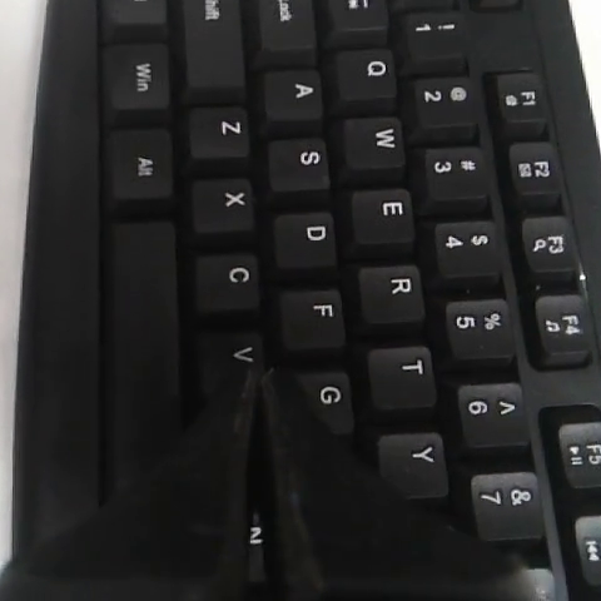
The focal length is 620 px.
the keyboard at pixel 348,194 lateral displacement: Right by 2.3 cm.
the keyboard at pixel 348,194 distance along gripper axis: 4.8 cm.
